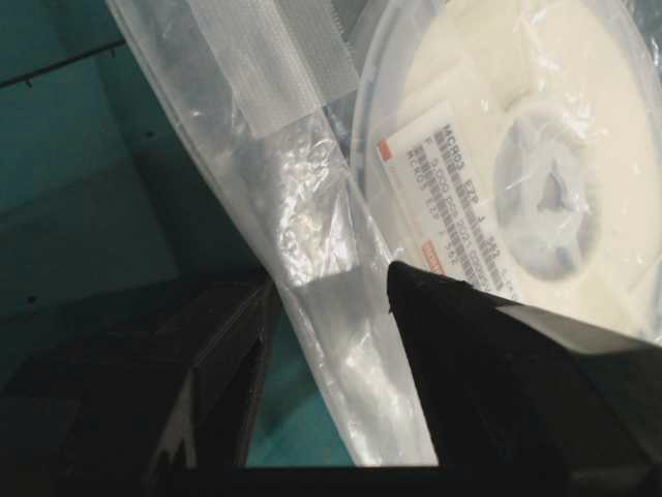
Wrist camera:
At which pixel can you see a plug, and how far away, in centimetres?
no plug in view
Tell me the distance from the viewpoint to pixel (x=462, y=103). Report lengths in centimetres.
~18.8 cm
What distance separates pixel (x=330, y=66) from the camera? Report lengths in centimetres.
~17.1 cm
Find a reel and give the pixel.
(x=538, y=155)
